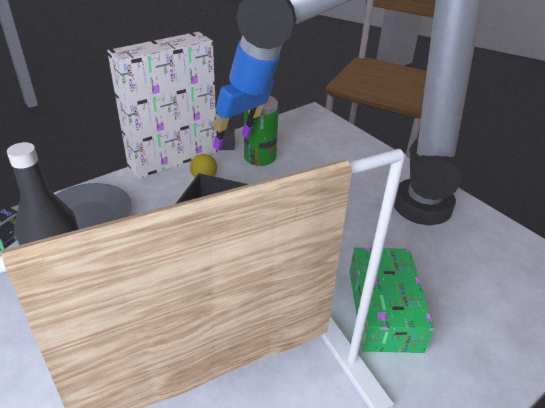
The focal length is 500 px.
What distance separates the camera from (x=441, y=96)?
2.724ft

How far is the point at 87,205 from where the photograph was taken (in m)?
0.975

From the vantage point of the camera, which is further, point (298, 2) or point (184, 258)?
point (298, 2)

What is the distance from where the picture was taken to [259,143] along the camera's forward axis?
1.063 m

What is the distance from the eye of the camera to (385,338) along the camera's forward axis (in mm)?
722

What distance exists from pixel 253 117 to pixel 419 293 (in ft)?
1.521

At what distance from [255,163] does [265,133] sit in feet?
0.258

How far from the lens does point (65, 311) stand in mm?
406

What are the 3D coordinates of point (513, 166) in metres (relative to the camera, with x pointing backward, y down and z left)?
(-2.533, -0.187, -1.214)

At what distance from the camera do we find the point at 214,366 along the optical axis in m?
0.545

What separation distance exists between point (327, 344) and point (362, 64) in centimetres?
182.7

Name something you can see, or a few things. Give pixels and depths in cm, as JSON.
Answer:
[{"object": "box", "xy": [392, 303], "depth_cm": 74.0}, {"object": "jar", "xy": [262, 135], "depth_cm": 105.2}, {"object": "ball", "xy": [203, 165], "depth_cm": 101.9}, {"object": "cube", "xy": [229, 139], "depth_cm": 113.5}]

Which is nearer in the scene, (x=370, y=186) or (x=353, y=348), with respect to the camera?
(x=353, y=348)

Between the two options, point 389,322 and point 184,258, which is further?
point 389,322

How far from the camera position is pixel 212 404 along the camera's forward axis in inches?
26.40

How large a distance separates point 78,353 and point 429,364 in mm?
503

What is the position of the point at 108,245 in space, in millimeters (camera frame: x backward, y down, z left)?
(-389, 32, 127)

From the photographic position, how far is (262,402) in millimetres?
676
